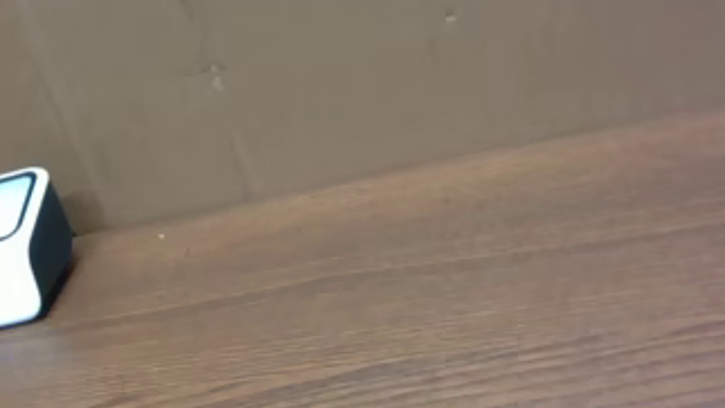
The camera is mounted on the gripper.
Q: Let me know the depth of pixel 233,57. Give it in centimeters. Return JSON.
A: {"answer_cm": 59.7}
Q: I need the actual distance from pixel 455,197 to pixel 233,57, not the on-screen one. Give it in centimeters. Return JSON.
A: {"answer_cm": 21.1}
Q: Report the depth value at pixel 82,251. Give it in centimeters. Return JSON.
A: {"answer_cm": 63.7}
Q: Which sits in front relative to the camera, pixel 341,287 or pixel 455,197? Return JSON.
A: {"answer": "pixel 341,287"}
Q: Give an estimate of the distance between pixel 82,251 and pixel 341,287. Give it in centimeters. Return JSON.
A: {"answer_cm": 28.5}
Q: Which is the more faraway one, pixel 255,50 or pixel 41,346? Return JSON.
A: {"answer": "pixel 255,50"}
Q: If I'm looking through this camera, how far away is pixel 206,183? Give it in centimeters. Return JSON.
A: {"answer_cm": 65.1}
